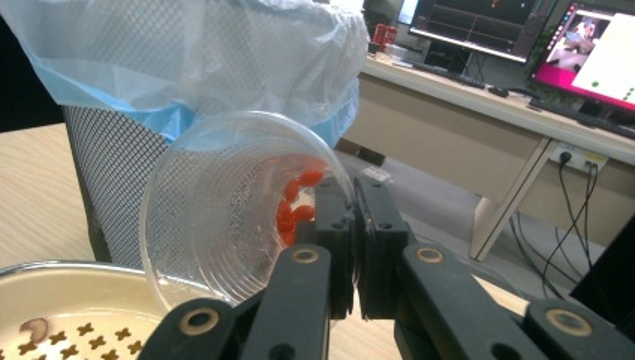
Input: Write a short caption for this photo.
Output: Robot gripper tipping a clear cup
Input: How far does the camera sit from the strainer pot near (47,300)? (Unit: cm)
Output: 16
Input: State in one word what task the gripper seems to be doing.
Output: Pouring
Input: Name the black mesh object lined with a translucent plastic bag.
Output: It is a trash bin.
Input: I'd like the distance from the camera to the surface at (68,168). (Unit: cm)
Output: 44
Input: Is it the case that the surface at (527,17) lies farther from the camera than the surface at (147,150)? Reply YES or NO.
Output: YES
